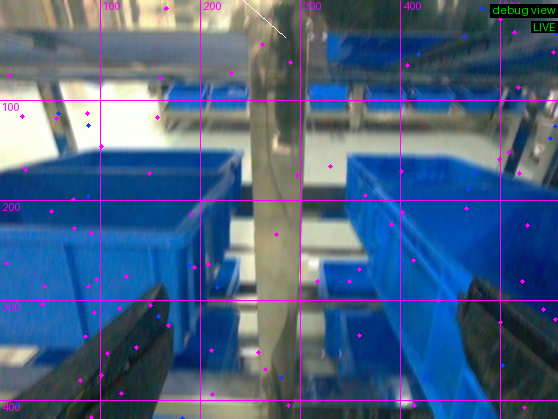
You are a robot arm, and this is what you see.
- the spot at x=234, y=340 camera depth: 96cm.
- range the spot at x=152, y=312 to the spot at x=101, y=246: 35cm.
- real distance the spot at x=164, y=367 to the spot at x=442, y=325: 33cm.
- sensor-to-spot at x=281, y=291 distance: 32cm.
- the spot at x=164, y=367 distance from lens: 10cm.
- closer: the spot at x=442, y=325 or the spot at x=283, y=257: The spot at x=283, y=257.
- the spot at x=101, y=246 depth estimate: 40cm.
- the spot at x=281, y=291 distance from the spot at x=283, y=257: 4cm.
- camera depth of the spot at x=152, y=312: 9cm.
